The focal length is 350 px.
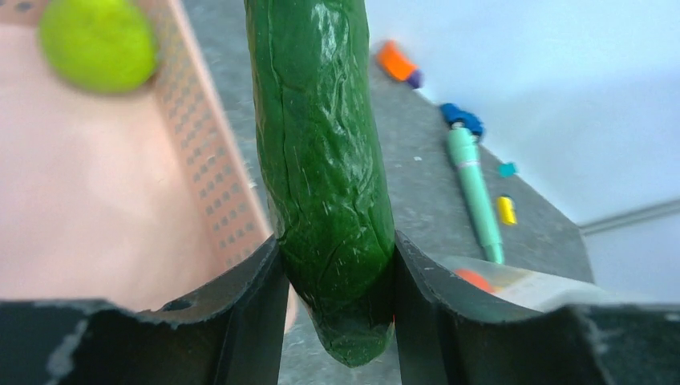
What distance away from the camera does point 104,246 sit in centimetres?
24.1

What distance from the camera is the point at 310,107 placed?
0.098m

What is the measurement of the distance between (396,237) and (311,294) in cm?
3.6

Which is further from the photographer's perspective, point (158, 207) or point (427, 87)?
point (427, 87)

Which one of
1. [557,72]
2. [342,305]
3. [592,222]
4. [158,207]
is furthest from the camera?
[592,222]

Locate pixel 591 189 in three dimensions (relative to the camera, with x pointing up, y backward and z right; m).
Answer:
(0.009, -0.816, 0.584)

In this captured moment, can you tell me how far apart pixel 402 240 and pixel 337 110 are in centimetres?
5.3

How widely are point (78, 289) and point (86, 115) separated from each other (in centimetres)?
13.1

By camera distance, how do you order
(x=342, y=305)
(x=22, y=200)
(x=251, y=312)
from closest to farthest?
(x=251, y=312), (x=342, y=305), (x=22, y=200)

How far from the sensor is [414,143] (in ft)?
1.794

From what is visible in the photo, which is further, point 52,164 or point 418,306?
point 52,164

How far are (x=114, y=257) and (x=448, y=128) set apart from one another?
1.820 ft

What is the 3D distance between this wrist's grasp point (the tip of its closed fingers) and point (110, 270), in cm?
18.7

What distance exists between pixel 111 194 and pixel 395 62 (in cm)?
45.2

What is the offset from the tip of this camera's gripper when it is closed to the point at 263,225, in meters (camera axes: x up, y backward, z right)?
(-0.003, -0.084, -0.053)

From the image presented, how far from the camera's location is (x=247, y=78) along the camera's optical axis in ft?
1.252

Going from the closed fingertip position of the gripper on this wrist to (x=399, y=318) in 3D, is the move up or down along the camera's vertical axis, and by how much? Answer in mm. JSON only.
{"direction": "down", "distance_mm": 23}

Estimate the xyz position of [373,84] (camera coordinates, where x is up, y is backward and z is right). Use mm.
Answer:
(168, -535, 43)

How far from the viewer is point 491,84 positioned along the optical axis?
2.039 ft

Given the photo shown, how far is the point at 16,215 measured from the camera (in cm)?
21.8

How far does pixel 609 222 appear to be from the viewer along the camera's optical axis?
2.916 ft

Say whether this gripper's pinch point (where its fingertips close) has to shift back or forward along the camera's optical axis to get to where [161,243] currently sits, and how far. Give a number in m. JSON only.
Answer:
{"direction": "forward", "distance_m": 0.117}

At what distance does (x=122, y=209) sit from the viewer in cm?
25.7

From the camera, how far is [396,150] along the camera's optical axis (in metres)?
0.509

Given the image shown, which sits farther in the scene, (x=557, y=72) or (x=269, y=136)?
(x=557, y=72)

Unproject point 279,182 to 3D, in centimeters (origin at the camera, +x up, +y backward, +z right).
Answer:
(0.3, -10.8, -2.1)

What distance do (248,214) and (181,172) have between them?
9.8 centimetres
